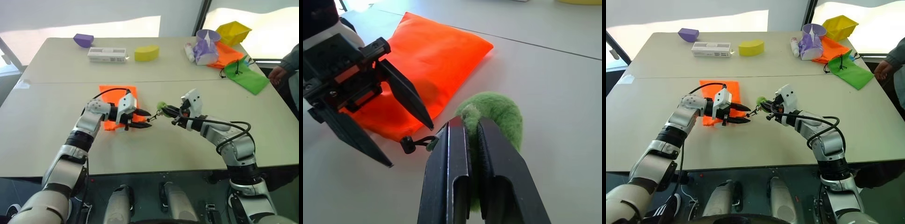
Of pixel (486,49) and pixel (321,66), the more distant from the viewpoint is pixel (486,49).
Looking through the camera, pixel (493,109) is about 10.6cm away.
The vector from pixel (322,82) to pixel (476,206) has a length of 12.8cm.
